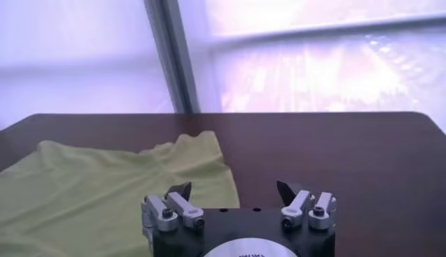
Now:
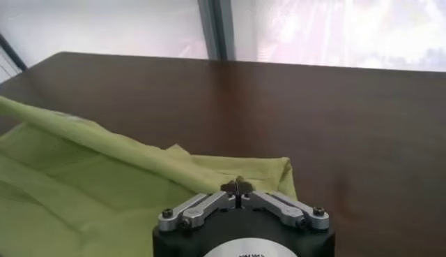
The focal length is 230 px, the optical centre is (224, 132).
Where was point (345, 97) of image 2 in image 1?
[287, 145]
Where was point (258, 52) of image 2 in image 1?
[222, 105]
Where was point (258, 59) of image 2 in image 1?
[222, 110]
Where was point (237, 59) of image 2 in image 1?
[201, 111]
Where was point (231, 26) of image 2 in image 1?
[194, 85]
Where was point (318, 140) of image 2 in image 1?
[262, 186]
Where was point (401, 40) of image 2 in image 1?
[337, 92]
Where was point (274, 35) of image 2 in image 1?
[232, 92]
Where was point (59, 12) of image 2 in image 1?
[35, 78]
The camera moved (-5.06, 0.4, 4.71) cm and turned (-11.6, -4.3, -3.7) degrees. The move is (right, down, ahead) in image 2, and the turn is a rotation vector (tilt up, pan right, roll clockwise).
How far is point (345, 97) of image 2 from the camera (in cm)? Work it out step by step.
Same point in image 1: (287, 145)
Lens distortion: small
Corrected for the turn = (287, 145) rotated by (11.6, 4.3, 3.7) degrees = (307, 103)
Parallax in x = 307 − 345 = -38 px
Pixels from centre = 307 − 224 = 83 px
Depth = (focal length × move right − pixels from centre × move ahead) ÷ parallax = (230 × (-5.06) − 83 × 4.71) ÷ (-38) = (-1163.8 − 390.93) ÷ (-38) = -1554.73 ÷ (-38) = 40.9 cm
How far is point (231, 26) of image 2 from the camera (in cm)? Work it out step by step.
Same point in image 1: (194, 85)
Lens distortion: small
Corrected for the turn = (194, 85) rotated by (11.6, 4.3, 3.7) degrees = (215, 33)
Parallax in x = 215 − 231 = -16 px
Pixels from centre = 215 − 224 = -9 px
Depth = (focal length × move right − pixels from centre × move ahead) ÷ parallax = (230 × (-5.06) − (-9) × 4.71) ÷ (-16) = (-1163.8 − (-42.39)) ÷ (-16) = -1121.41 ÷ (-16) = 70.1 cm
